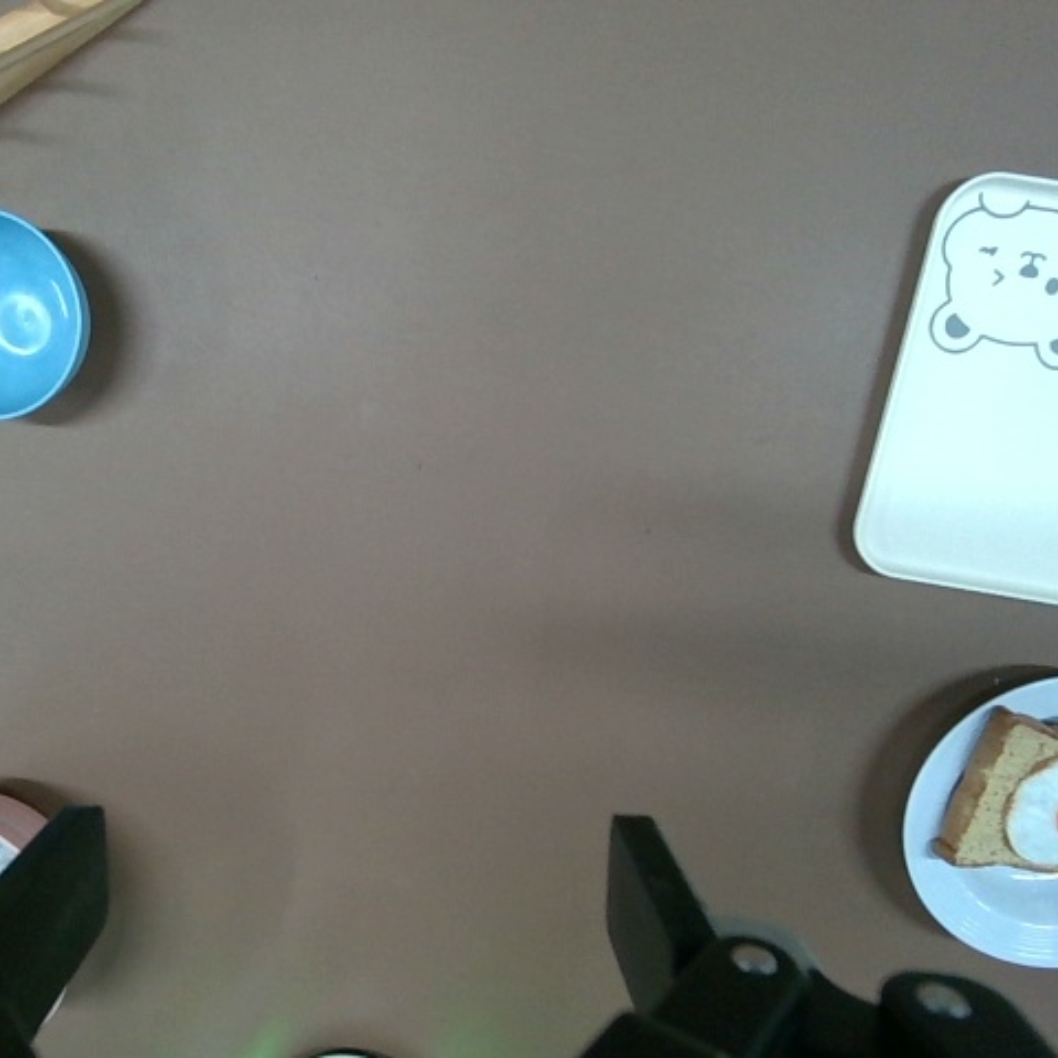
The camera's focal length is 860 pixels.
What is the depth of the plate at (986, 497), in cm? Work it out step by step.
True size ≈ 27.0 cm
Opposite edges: (979, 589), (1044, 178)
Size in pixels = √((1044 − 979)² + (589 − 178)²) = 416 px
Distance = focal length × true size / size in pixels = 860 × 27.0 / 416 = 55.8 cm
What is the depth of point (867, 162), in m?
0.549
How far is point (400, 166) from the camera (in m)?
0.569
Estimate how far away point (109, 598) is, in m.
0.638
